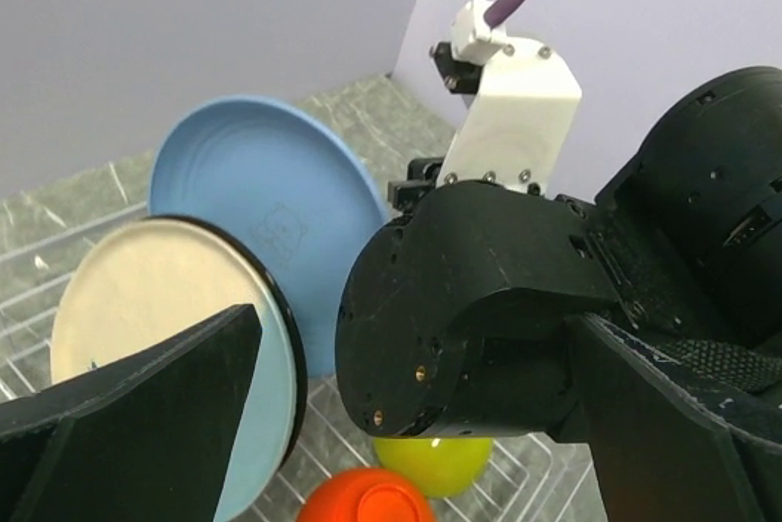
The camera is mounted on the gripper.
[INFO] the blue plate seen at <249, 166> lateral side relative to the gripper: left
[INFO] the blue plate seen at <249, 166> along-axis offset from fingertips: 20 cm
